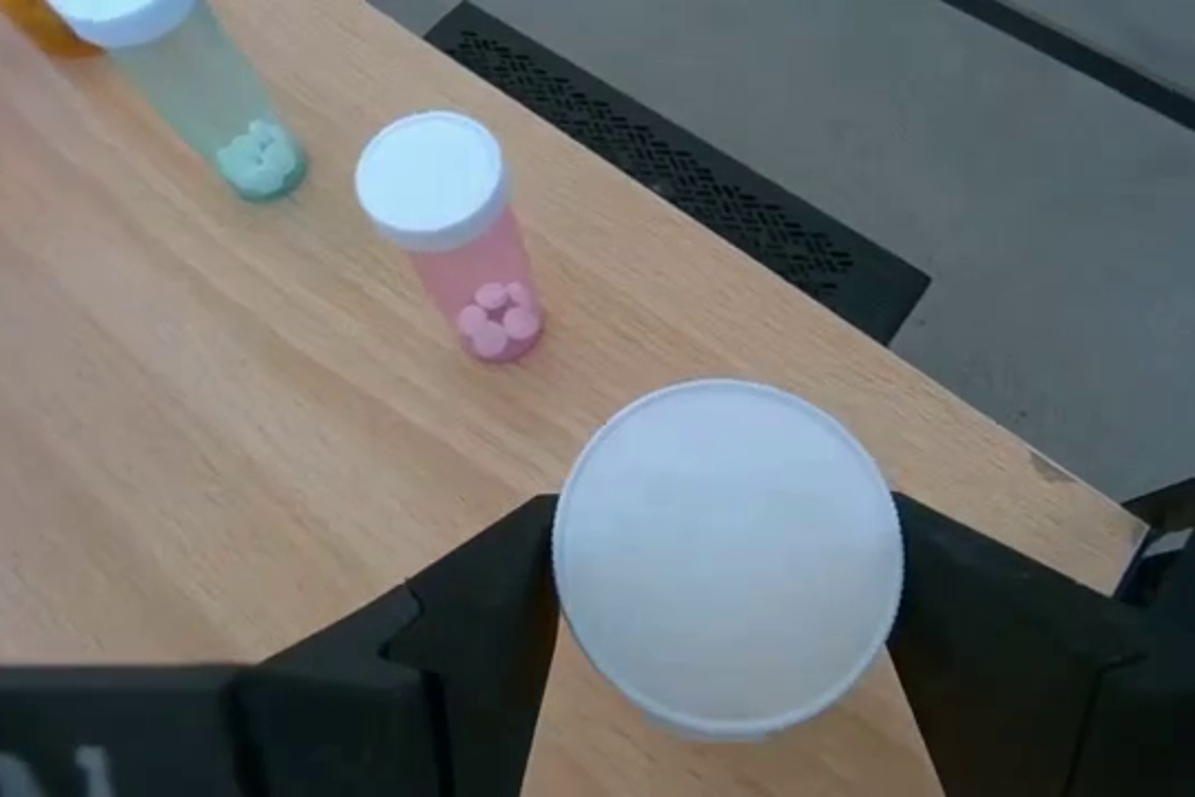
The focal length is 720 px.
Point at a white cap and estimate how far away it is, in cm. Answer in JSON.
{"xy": [726, 539], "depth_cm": 8.9}
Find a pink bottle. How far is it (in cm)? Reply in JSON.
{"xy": [432, 173], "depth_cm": 12.4}
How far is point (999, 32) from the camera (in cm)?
136.4
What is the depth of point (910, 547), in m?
0.089
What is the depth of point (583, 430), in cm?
17.1
